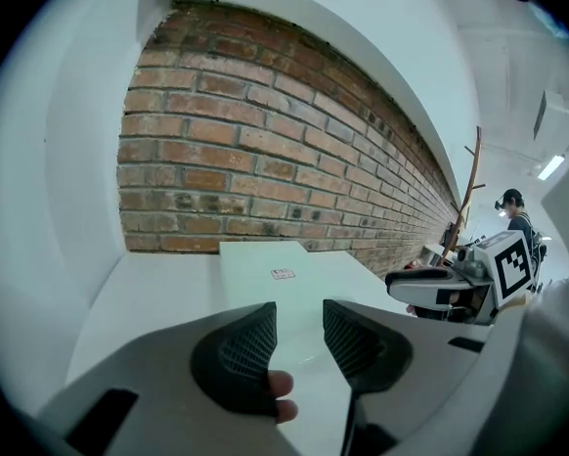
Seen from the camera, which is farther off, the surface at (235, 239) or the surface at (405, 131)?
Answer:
the surface at (405, 131)
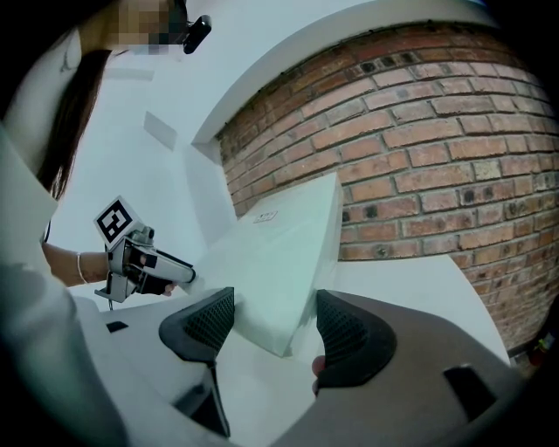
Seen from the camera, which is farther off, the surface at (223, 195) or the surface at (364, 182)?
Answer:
the surface at (223, 195)
